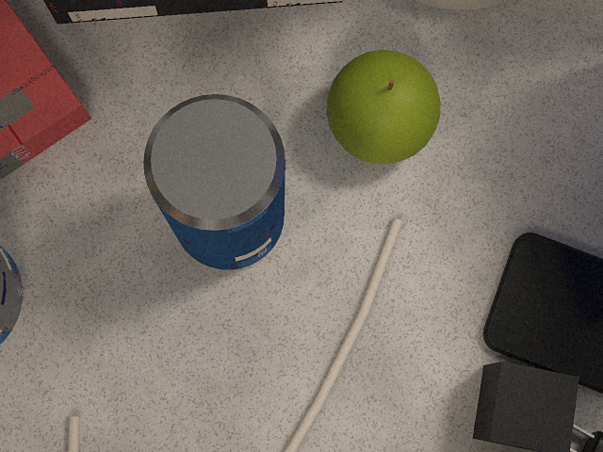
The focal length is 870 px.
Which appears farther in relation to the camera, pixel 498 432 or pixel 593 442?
pixel 593 442

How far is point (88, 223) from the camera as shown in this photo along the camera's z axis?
517 mm

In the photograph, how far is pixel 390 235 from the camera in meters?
0.513

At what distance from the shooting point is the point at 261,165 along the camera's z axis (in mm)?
401

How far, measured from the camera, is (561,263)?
0.510 metres

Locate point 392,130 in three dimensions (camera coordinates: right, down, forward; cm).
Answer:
(5.0, -5.3, 47.7)

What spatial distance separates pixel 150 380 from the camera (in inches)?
19.63

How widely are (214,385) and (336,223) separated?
11.9 centimetres

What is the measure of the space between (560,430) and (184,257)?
23.1 cm

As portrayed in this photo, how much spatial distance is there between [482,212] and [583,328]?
3.50 inches

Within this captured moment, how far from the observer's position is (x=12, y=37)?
51.2cm

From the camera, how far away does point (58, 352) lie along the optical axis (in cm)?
50.1

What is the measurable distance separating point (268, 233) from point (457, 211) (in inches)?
5.15

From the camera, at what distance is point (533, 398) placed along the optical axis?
0.460 m

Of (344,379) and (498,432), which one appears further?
(344,379)

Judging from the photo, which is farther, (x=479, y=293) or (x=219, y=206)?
(x=479, y=293)

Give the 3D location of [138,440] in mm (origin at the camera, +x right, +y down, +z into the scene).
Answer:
(-92, 121, 492)
